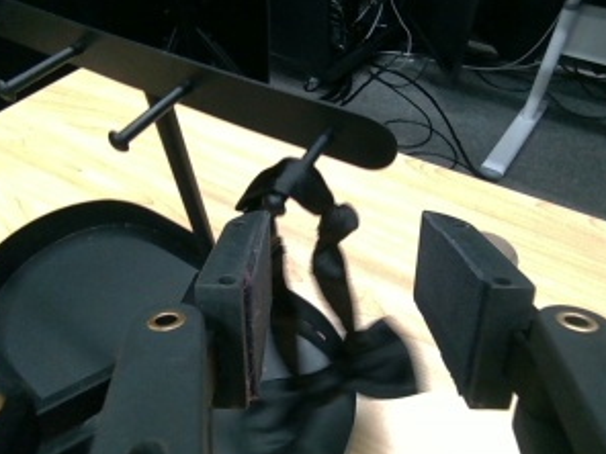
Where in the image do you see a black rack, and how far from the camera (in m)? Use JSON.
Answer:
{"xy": [211, 84], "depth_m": 0.178}

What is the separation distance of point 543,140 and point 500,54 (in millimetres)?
547

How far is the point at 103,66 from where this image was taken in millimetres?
210

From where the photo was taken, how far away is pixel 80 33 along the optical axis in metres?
0.202

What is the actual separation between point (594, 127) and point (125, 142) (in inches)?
69.07

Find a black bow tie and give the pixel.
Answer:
(365, 360)

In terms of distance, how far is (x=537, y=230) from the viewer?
36.2cm

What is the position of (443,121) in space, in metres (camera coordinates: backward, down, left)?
(-1.578, -0.374, -0.499)

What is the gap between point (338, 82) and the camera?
5.663 ft

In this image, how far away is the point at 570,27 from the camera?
1.296m

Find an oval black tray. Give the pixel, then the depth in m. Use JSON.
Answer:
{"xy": [70, 285], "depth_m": 0.345}

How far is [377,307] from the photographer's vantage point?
319 mm

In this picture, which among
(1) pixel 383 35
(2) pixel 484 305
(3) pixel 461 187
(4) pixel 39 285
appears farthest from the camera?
(1) pixel 383 35

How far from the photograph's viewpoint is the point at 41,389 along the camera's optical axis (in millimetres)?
288

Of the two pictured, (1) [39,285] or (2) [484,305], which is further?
(1) [39,285]

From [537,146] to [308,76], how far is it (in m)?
0.868

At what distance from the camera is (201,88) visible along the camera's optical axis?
18.3cm

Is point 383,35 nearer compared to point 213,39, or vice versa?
point 213,39

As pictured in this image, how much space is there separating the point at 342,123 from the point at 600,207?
1.400 meters

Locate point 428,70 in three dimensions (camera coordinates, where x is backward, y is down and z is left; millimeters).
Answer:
(-1816, -640, -516)
